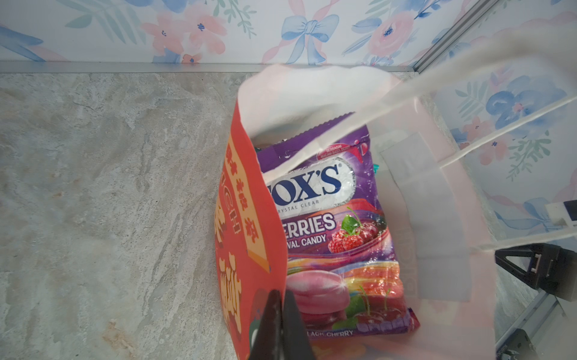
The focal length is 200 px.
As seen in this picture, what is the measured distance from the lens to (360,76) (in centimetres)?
15.7

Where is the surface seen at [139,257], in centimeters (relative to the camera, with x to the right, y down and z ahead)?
(-20.6, 9.8, 28.8)

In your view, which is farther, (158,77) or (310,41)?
(310,41)

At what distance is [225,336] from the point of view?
0.292 m

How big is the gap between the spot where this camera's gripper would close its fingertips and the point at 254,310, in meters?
0.030

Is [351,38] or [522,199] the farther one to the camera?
[522,199]

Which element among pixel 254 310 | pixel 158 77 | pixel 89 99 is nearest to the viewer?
pixel 254 310

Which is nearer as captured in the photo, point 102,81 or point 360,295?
point 360,295

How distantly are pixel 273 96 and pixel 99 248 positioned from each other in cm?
31.3

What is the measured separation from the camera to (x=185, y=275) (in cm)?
29.9

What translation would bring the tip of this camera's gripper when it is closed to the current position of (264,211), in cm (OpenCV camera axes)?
(-0.8, -3.9, -0.2)

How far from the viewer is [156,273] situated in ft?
0.947

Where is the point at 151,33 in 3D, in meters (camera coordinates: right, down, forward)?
(-0.237, -0.253, 0.362)

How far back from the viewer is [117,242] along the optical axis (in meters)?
0.285

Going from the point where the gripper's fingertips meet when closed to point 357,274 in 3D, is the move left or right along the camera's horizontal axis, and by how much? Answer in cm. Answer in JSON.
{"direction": "right", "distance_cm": 5.4}

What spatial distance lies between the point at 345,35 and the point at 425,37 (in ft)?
1.039

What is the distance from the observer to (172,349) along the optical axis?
268mm

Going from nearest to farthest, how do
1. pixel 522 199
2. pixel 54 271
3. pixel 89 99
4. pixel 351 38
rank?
1. pixel 54 271
2. pixel 89 99
3. pixel 351 38
4. pixel 522 199

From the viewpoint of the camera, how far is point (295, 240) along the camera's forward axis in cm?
15.9

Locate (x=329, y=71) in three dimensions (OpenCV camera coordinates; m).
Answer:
(0.034, -0.078, 0.149)

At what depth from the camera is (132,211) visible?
0.303 m

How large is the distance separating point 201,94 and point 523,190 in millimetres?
893

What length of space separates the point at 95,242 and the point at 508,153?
0.987 metres

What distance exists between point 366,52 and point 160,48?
1.776 ft

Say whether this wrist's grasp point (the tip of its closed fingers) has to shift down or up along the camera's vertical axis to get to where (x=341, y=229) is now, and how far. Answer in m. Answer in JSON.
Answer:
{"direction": "up", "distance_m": 0.019}

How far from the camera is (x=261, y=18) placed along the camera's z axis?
408 mm

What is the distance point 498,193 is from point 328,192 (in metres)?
0.793
